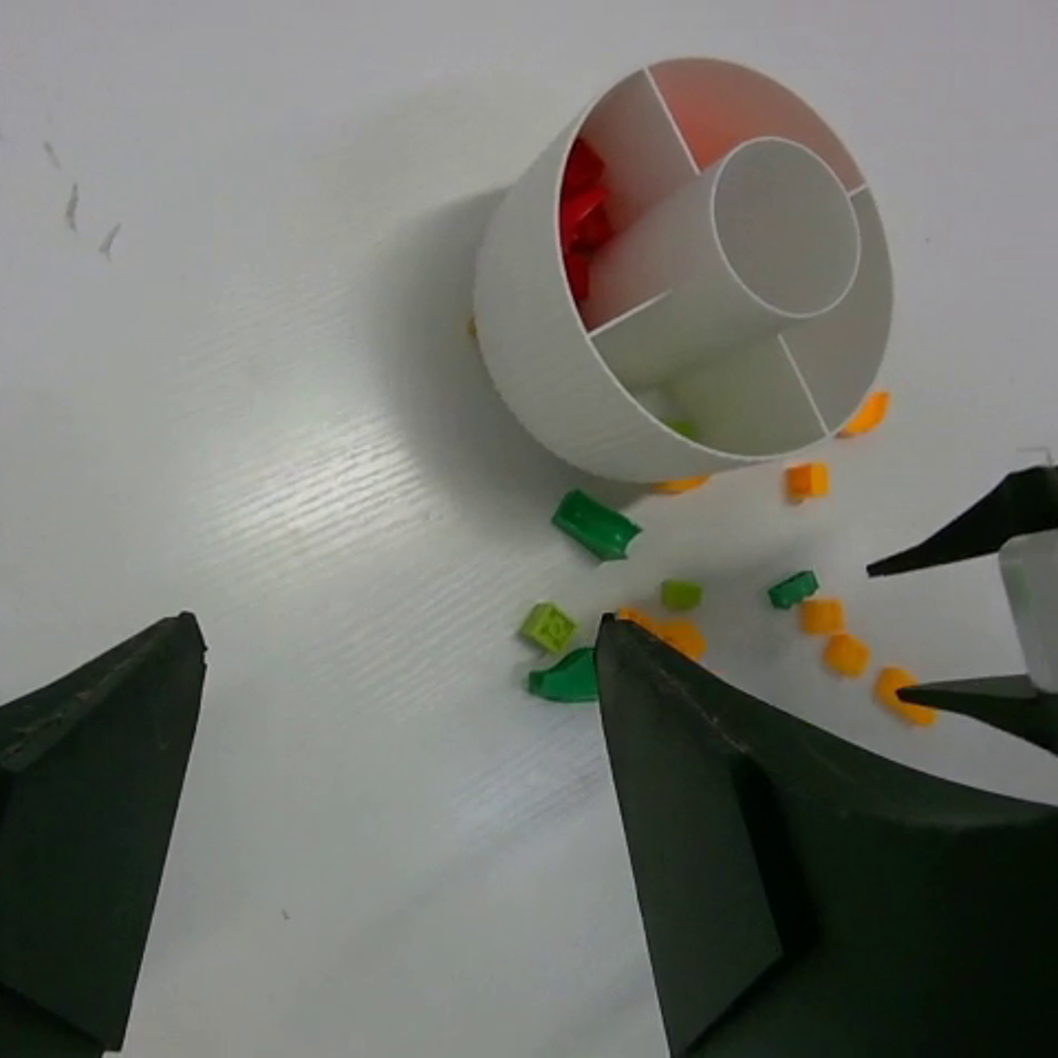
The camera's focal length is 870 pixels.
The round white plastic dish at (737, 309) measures 16.1 cm across.
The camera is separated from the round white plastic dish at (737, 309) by 28.4 cm.
